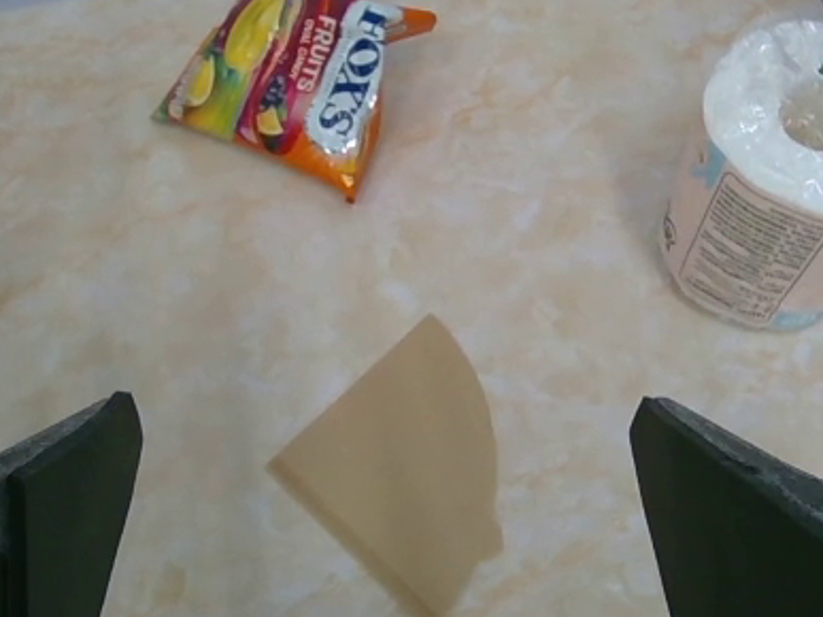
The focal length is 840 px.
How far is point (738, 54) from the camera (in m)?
0.369
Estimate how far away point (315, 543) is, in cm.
40.1
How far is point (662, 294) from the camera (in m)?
0.444
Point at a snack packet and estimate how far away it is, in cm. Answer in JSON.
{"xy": [281, 81], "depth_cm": 48.4}
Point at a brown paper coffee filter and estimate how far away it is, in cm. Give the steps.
Location: (394, 467)
Edge pixels: (347, 390), (501, 546)
Span in pixels = sqrt((501 - 347)^2 + (546 - 390)^2) = 219 px
True span: about 11.1 cm
Depth = focal length * true span / span in pixels = 840 * 11.1 / 219 = 42.6 cm
